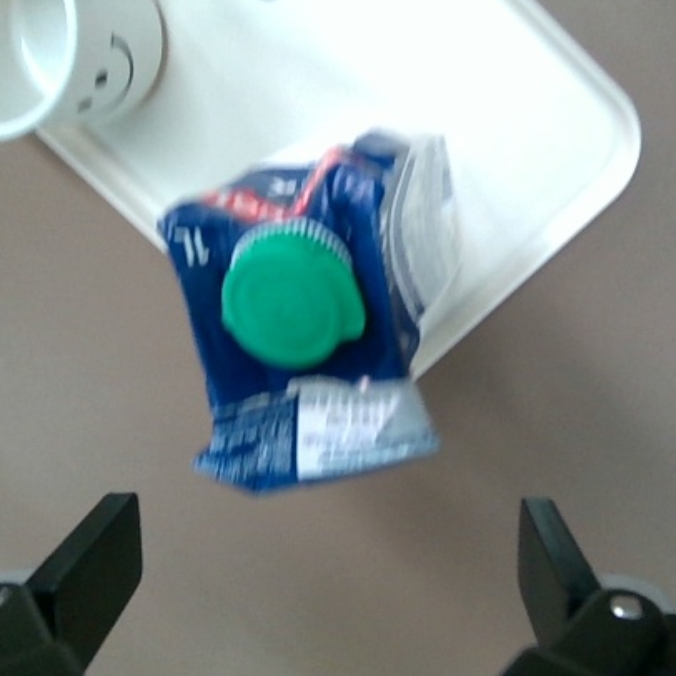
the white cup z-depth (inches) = 12.9
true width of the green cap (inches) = 1.3
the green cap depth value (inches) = 6.1
